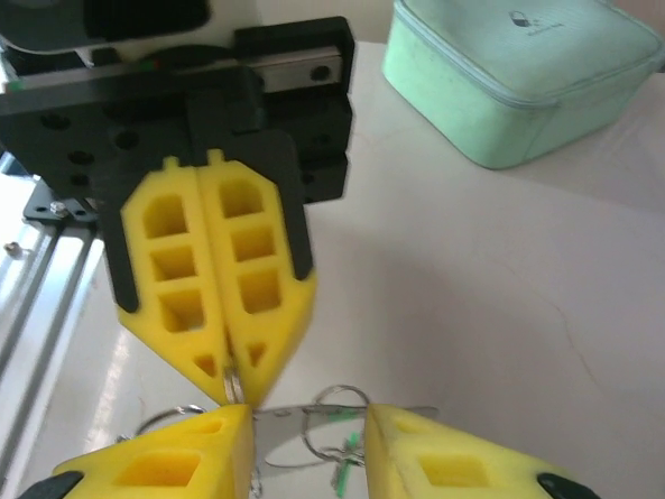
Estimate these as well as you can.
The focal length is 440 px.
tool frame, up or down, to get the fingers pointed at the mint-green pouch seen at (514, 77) Up.
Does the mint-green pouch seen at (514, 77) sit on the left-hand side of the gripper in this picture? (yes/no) No.
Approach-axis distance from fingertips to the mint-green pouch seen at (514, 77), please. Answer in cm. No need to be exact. Approx. 39 cm.
